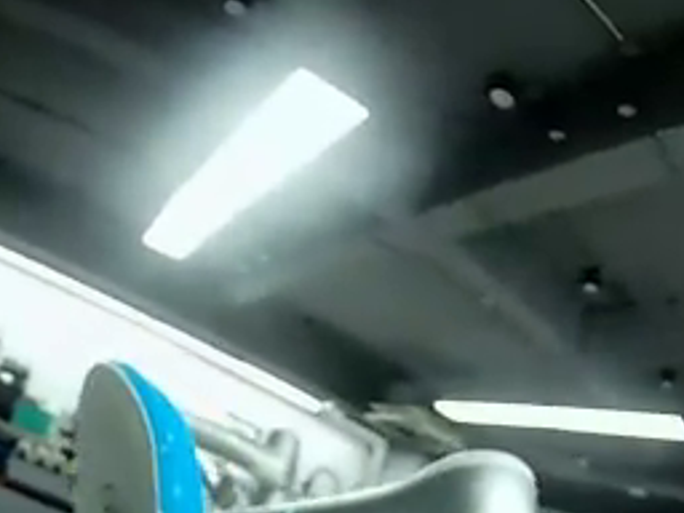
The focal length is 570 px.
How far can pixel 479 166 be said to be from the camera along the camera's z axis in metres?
2.595

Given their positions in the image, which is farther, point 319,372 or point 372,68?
point 319,372

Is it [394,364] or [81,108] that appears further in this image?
[394,364]

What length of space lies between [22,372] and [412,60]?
3764 mm

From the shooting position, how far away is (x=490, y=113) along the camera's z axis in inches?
95.42

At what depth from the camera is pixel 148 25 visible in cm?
244.7

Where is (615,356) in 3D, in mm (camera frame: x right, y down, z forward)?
(1960, 538, 3622)

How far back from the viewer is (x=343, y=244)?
11.151 feet

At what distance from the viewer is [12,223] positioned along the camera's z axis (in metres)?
4.095

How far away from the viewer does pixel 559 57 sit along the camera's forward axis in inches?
80.89

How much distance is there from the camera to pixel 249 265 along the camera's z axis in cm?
406.6

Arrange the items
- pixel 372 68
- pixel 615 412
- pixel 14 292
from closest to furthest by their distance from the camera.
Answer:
1. pixel 372 68
2. pixel 615 412
3. pixel 14 292

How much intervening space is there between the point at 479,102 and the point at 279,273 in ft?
6.477

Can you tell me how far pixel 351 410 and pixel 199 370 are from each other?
1.422 metres

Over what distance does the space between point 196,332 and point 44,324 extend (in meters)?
1.341

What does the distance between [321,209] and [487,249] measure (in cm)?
98.4

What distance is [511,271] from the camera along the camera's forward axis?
3.330m

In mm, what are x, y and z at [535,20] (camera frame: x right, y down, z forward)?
(791, -927, 1958)

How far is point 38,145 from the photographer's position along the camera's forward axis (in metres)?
3.455

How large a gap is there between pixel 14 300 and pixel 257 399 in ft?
7.797

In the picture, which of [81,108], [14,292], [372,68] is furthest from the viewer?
[14,292]

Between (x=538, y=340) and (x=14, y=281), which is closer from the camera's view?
(x=538, y=340)

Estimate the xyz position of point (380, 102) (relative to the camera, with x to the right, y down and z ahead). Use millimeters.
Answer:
(210, -710, 2567)
